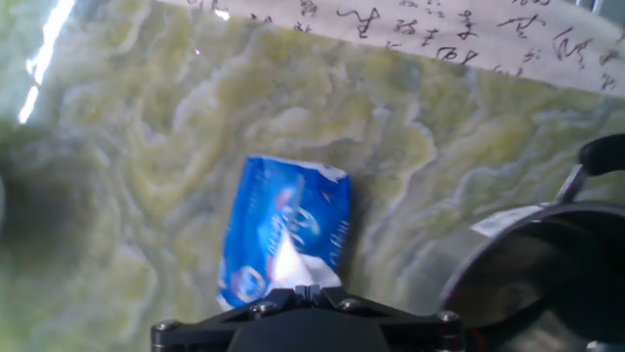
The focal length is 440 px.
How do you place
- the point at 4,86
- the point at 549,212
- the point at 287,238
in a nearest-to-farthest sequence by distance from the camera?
the point at 549,212, the point at 287,238, the point at 4,86

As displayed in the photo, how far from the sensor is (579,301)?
0.41m

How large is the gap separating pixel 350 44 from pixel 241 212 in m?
0.19

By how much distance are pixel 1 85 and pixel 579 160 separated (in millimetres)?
502

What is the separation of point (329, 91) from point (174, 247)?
0.697ft

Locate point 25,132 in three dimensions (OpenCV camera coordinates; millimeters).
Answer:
(-270, -37, 413)

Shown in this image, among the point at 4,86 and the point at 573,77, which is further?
the point at 573,77

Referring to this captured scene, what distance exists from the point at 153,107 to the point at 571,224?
0.41 meters

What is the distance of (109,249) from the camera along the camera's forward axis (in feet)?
1.38

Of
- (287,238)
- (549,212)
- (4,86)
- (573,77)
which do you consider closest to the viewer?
(549,212)

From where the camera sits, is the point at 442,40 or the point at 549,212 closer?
the point at 549,212

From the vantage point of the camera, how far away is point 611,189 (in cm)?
45.2

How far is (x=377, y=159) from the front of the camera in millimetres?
436

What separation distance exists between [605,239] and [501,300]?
0.356 ft

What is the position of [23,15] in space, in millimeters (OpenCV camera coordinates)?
(-274, -147, 414)

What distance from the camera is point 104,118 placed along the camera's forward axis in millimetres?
418

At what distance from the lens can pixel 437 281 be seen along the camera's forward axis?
0.34 m

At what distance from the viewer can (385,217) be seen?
43.8 centimetres

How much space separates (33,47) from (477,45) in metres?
0.42

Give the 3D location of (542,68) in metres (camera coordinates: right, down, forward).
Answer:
(0.226, -0.103, 0.443)

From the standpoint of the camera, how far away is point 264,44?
42.6 cm

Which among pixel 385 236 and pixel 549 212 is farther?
pixel 385 236

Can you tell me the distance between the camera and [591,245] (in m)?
0.42
